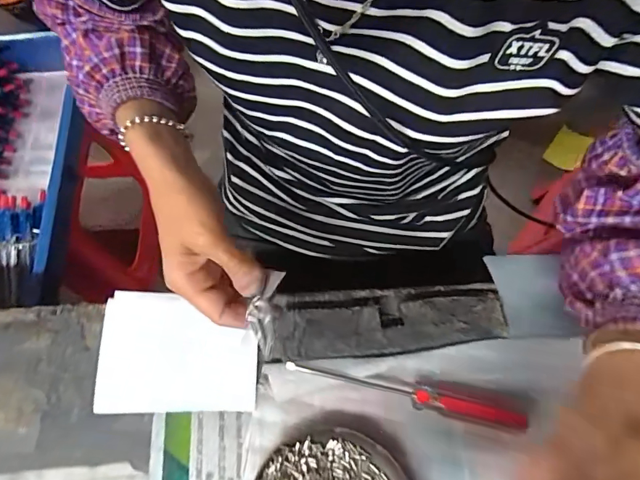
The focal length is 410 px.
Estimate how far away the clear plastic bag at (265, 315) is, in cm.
26.3
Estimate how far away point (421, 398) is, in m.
0.311
